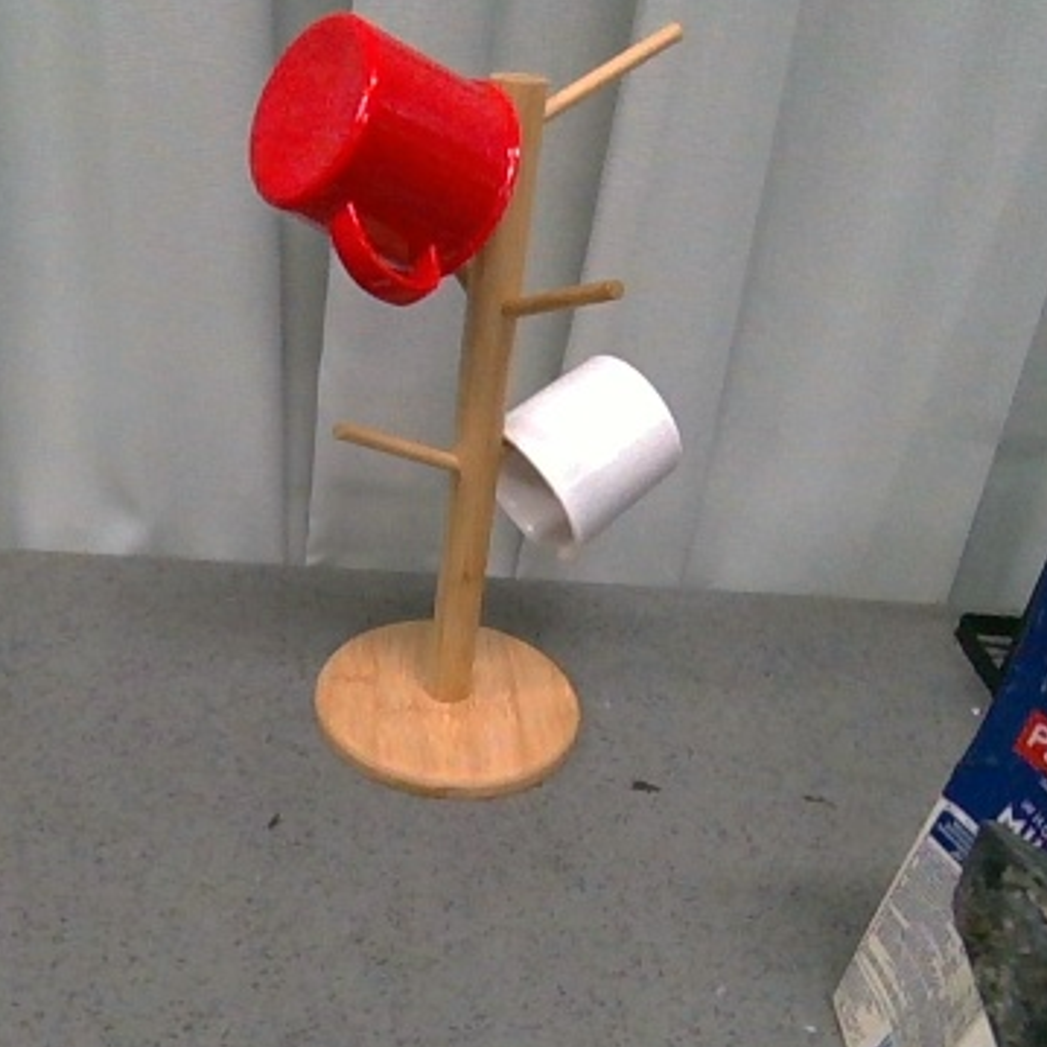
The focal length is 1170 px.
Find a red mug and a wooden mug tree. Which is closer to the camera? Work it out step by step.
Red mug: at (386, 147), depth ≈ 37.8 cm
Wooden mug tree: at (444, 707), depth ≈ 57.2 cm
Comparison: 37.8 < 57.2
Closer to the camera: red mug
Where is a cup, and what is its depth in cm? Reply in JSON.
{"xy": [593, 438], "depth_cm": 49.9}
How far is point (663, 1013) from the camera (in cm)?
43.8
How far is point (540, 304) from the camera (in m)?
0.445
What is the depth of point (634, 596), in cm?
69.5
